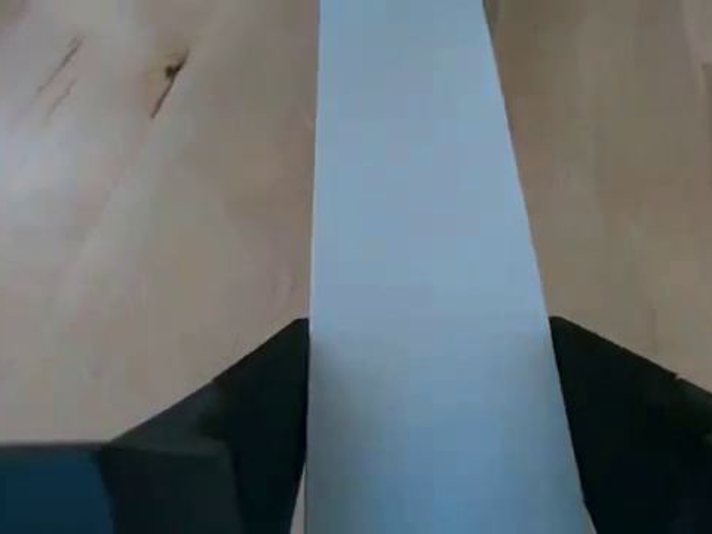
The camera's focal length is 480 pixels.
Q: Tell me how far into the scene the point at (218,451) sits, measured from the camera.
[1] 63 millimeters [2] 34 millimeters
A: [1]
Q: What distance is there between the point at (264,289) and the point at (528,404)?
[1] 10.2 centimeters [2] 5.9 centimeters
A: [1]
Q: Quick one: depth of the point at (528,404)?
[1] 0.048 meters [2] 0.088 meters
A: [2]
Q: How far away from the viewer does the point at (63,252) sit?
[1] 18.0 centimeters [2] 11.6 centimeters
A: [1]
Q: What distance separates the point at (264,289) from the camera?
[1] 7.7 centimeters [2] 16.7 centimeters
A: [2]
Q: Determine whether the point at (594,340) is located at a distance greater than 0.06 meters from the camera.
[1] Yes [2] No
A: [1]
